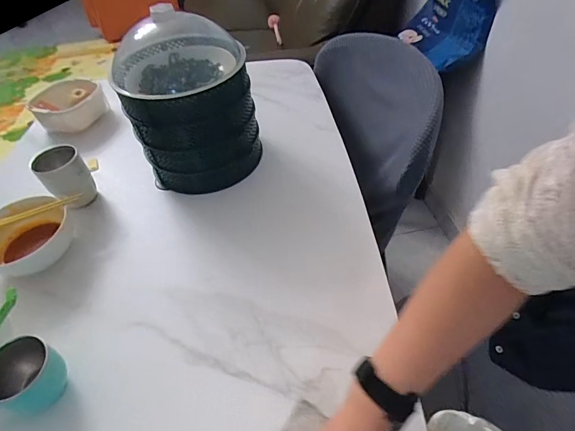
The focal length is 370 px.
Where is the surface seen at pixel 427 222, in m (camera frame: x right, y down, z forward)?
(0.574, 0.030, 1.496)

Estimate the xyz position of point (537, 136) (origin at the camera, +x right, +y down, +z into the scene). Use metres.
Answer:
(0.942, -0.298, 1.378)

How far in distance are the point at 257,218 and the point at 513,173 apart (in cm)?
43.4

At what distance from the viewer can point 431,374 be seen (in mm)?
343

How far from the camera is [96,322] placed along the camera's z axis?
54.1cm

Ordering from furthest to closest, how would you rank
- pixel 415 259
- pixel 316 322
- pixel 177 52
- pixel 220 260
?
pixel 415 259
pixel 177 52
pixel 220 260
pixel 316 322

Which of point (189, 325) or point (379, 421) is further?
point (189, 325)

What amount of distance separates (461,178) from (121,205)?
127.4cm

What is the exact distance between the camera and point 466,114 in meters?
1.290

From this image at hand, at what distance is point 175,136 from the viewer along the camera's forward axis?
601mm

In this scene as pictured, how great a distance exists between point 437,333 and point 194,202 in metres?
0.490

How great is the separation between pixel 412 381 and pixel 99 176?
0.704 metres

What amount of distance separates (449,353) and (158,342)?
15.02 inches

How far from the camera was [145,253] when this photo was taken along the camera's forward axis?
0.617 m

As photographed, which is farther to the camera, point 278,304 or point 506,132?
point 506,132

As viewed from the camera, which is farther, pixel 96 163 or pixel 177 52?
pixel 96 163

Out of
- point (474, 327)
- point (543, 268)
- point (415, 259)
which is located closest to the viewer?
point (543, 268)

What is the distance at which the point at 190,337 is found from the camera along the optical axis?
519 millimetres

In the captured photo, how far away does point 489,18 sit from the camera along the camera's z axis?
3.481 feet

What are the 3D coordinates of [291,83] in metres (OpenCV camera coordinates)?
(0.012, -0.354, 0.976)

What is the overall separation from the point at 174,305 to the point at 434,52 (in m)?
1.107

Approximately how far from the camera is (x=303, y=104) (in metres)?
0.925

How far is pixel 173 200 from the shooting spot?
2.277 ft
